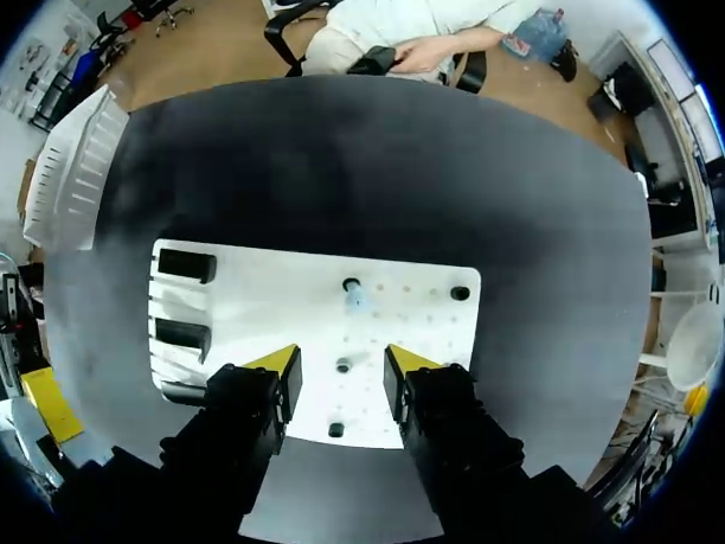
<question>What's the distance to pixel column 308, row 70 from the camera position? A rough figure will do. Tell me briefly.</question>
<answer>Pixel column 308, row 70 has a depth from the camera of 46 cm.</answer>
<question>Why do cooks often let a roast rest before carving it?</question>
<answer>Resting helps the meat hold on to its juices when it is cut.</answer>
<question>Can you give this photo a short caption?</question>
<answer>Two black grippers with yellow parts reach over a white board on a dark table.</answer>
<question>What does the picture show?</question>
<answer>It shows a dark tabletop seen from above, with a white board holding small dark pieces, a pair of black and yellow grippers over it, and a person seated at the far side.</answer>
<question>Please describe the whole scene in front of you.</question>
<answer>Your two black grippers, with yellow parts, are over a white board that has black pieces along its left side and a few small items on the rest of it. The board lies on a large dark table with a white slatted basket at its left edge. Beyond the table, someone in light clothing sits on a chair in a cluttered room with a wooden-looking floor.</answer>
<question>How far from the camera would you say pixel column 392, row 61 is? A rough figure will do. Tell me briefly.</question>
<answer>The depth of pixel column 392, row 61 is 39 cm.</answer>
